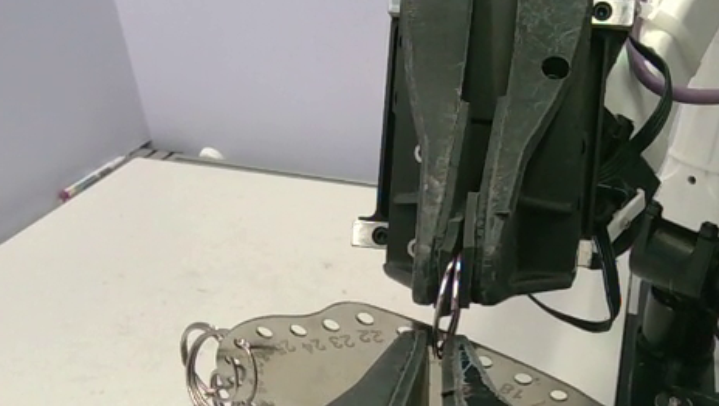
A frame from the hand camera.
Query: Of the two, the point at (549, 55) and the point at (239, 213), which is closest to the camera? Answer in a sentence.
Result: The point at (549, 55) is nearer.
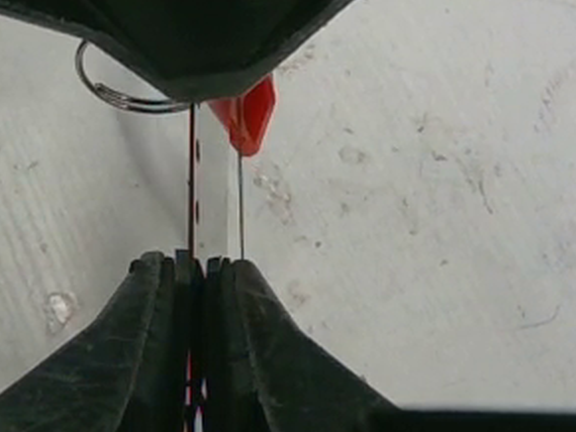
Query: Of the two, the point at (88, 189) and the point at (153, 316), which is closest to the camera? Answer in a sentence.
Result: The point at (153, 316) is nearer.
